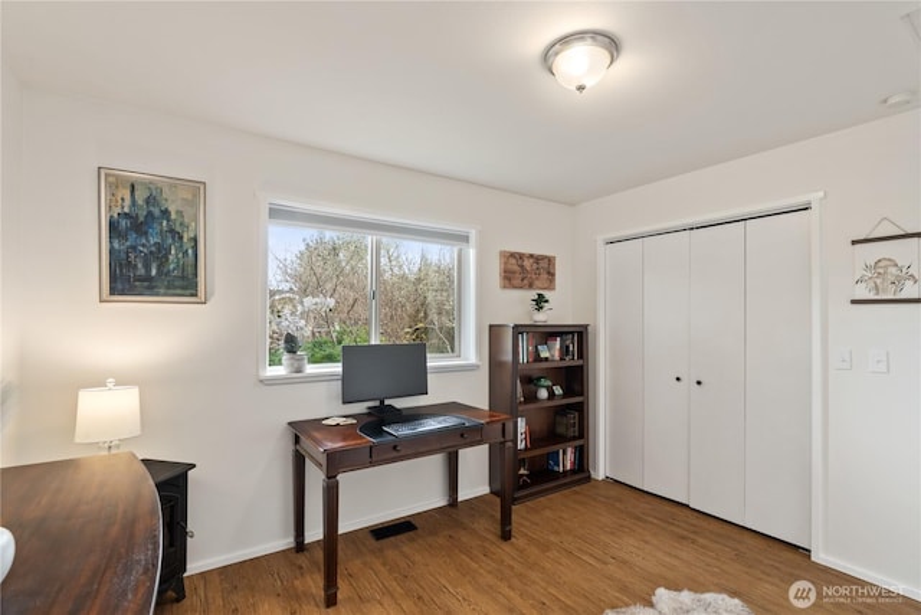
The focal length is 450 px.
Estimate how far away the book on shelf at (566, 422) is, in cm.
386.3
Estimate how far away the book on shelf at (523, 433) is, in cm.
360.7
